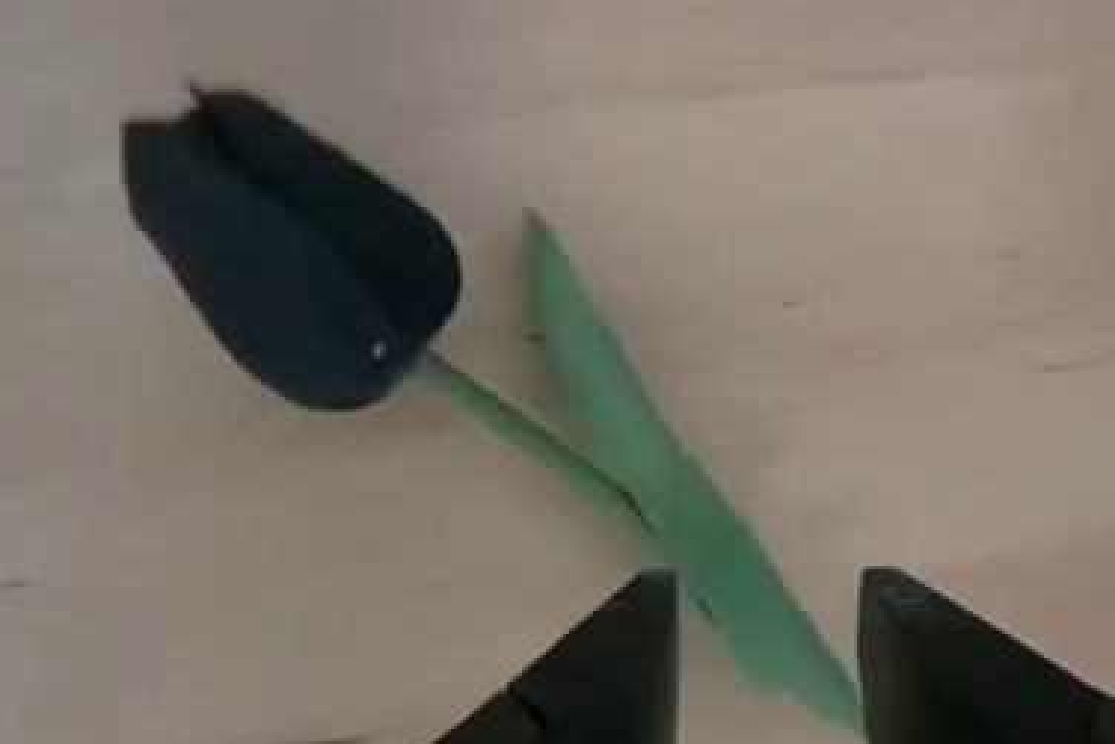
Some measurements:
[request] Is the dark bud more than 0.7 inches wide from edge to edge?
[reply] Yes
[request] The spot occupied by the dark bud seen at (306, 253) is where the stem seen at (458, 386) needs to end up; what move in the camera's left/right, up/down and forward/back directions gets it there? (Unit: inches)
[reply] Left by 0.5 inches; up by 0.6 inches; back by 1.5 inches
